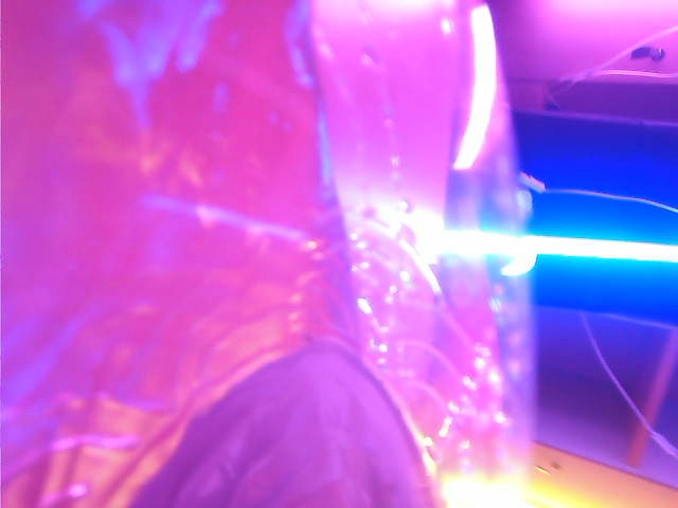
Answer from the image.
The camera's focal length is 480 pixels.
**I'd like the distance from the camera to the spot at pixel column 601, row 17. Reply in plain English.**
I'd say 99.6 centimetres.

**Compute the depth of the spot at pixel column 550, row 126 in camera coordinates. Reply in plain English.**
Around 103.2 centimetres.

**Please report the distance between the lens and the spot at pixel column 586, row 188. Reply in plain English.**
It's 100.7 centimetres away.

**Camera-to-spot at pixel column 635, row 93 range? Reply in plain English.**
Maybe 101.0 centimetres.

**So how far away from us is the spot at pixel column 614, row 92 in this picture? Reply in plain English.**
About 102.4 centimetres.

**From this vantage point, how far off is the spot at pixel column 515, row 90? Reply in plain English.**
The camera is 109.5 centimetres from the spot at pixel column 515, row 90.

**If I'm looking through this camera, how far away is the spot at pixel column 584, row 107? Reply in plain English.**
Looks like 105.3 centimetres.

